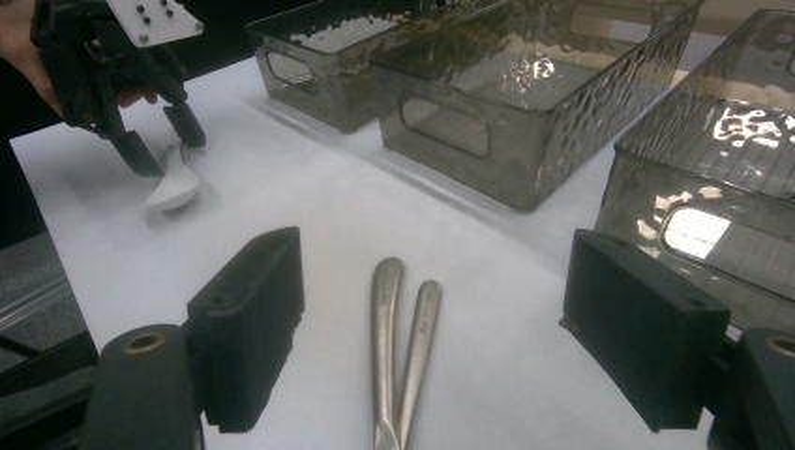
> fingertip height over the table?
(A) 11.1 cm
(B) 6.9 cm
(A) 11.1 cm
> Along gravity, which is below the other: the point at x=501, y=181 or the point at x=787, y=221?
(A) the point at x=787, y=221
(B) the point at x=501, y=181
(B) the point at x=501, y=181
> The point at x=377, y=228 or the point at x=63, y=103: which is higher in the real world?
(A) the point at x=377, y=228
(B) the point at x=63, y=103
(B) the point at x=63, y=103
